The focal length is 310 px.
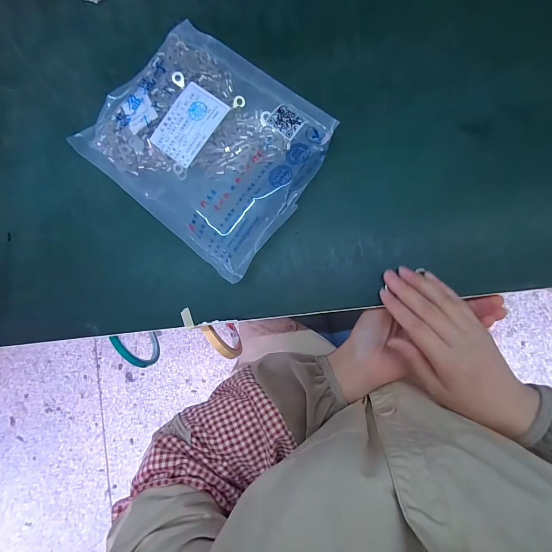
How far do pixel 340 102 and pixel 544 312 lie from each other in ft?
3.38

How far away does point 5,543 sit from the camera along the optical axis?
117.5 centimetres

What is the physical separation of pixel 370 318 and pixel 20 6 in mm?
571

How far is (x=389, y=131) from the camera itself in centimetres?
31.2

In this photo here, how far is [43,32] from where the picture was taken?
37.8 centimetres

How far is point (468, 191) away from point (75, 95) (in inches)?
17.68

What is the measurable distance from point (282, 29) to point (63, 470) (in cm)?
152.5

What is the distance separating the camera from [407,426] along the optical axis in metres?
0.26

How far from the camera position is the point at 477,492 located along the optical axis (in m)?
0.18

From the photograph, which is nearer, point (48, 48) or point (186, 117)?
point (186, 117)

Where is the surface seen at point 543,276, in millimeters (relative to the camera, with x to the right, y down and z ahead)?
(252, 1, 290)

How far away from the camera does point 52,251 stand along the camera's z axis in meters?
0.36

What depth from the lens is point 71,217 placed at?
0.36 meters

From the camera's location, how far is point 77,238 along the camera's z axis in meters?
0.36

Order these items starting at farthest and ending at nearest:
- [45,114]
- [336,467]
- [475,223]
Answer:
[45,114] > [475,223] > [336,467]

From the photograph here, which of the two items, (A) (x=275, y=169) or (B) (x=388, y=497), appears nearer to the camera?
(B) (x=388, y=497)

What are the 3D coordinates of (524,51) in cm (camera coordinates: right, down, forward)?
(24.8, -22.4, 30.8)

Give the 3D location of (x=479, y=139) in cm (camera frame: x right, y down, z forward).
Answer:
(19.7, -13.2, 29.9)

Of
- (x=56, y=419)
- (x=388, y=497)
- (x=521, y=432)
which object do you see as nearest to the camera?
(x=388, y=497)

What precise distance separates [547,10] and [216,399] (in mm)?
522

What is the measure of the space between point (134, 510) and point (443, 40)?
0.52 meters

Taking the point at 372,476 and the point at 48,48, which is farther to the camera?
the point at 48,48

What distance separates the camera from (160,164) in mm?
343
